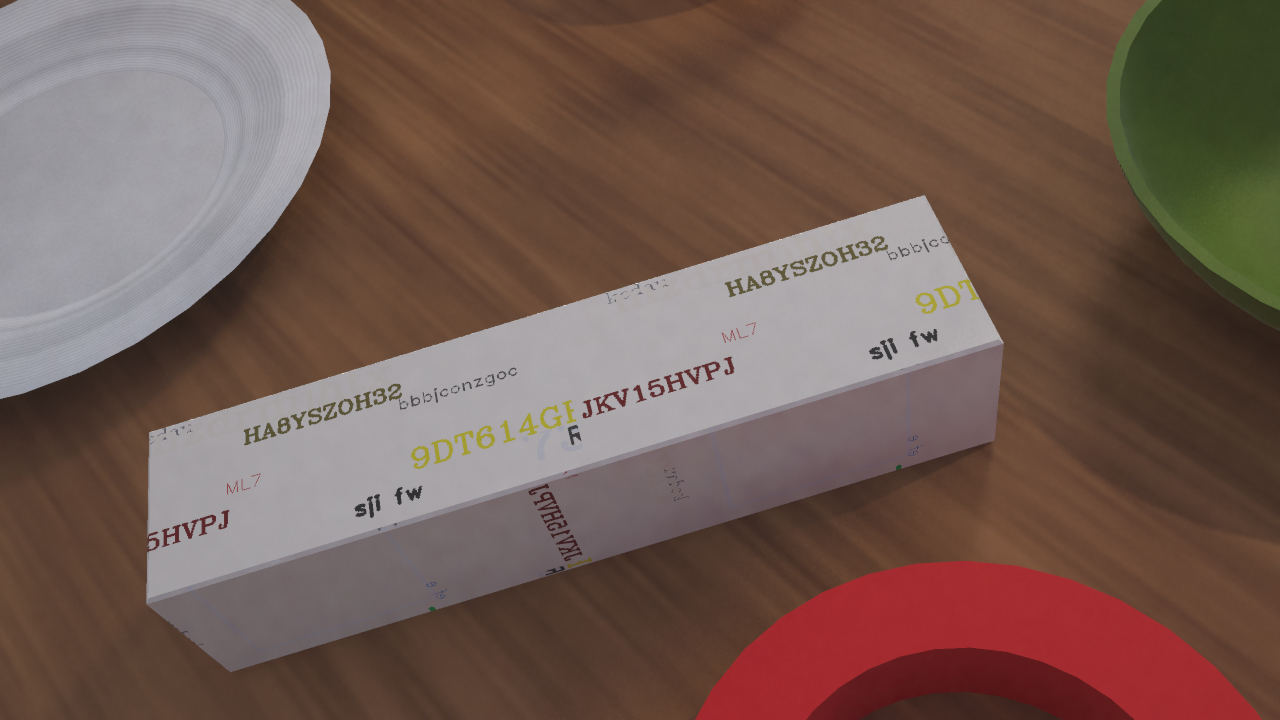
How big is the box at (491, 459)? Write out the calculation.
Actual size ≈ 18.4 cm
Edge pixels: (147, 565), (985, 309)
Size in the image = √((985 - 147)² + (565 - 309)²) = 876 px
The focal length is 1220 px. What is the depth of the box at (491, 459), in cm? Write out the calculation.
Depth = focal length · actual size / size in the image = 1220 · 18.4 / 876 = 25.6 cm
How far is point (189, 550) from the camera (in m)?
0.258
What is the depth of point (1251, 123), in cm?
31.4
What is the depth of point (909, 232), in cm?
27.1
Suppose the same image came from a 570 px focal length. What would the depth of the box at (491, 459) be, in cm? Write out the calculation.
Depth = focal length · actual size / size in the image = 570 · 18.4 / 876 = 12.0 cm
